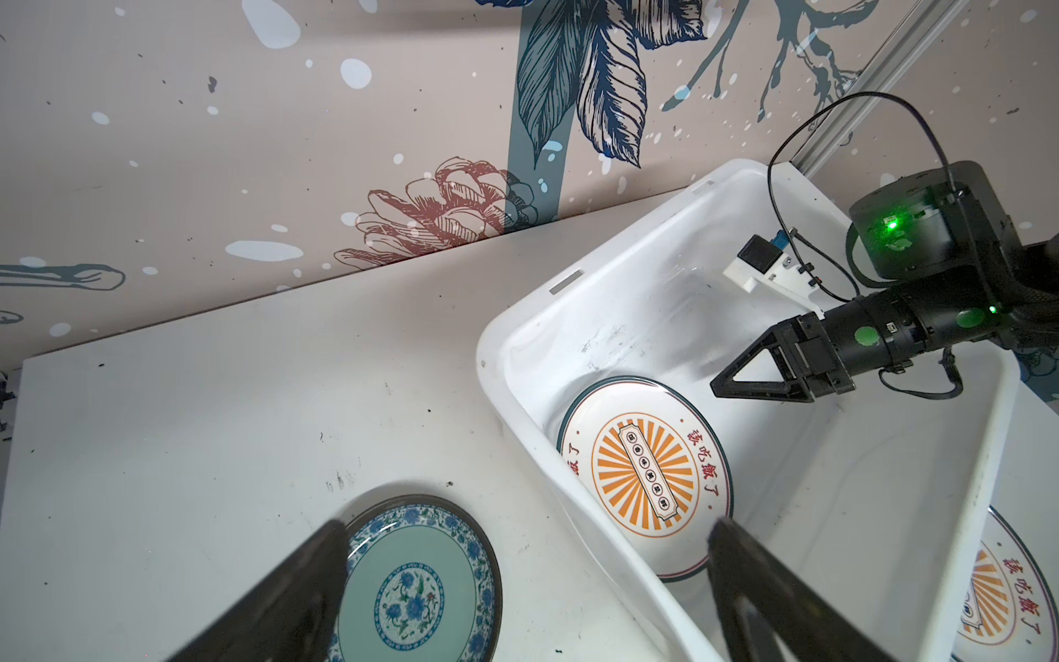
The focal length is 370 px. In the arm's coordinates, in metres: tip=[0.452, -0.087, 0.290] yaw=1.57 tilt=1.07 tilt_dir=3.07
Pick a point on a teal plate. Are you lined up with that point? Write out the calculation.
Teal plate: pixel (421, 598)
Going straight down, the gripper lands at: (480, 578)
Error right in the picture ≈ -0.047 m
Error up in the picture ≈ -0.013 m
Picture right, in the arm's axes = (cos(yaw), sin(yaw)) = (cos(1.57), sin(1.57)) = (0.001, 1.000)
Picture up, in the arm's axes = (-sin(yaw), cos(yaw)) = (-1.000, 0.001)
Move = error right · picture right + error up · picture up = -0.047 · (0.001, 1.000) + (-0.013) · (-1.000, 0.001) = (0.013, -0.047) m
Target = tip + move = (0.452, -0.087) + (0.013, -0.047) = (0.465, -0.134) m
Length of the move = √(0.013² + (-0.047)²) = 0.049 m
Lined up (within 0.02 m)? 0.049 ≥ 0.02, so no
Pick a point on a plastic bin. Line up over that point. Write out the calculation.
Plastic bin: pixel (866, 472)
Going straight down, the gripper lands at: (480, 578)
Error right in the picture ≈ 0.366 m
Error up in the picture ≈ 0.077 m
Picture right, in the arm's axes = (cos(yaw), sin(yaw)) = (cos(1.57), sin(1.57)) = (0.001, 1.000)
Picture up, in the arm's axes = (-sin(yaw), cos(yaw)) = (-1.000, 0.001)
Move = error right · picture right + error up · picture up = 0.366 · (0.001, 1.000) + 0.077 · (-1.000, 0.001) = (-0.077, 0.366) m
Target = tip + move = (0.452, -0.087) + (-0.077, 0.366) = (0.375, 0.279) m
Length of the move = √((-0.077)² + 0.366²) = 0.374 m
Lined up before the move (within 0.02 m)? 0.374 ≥ 0.02, so no
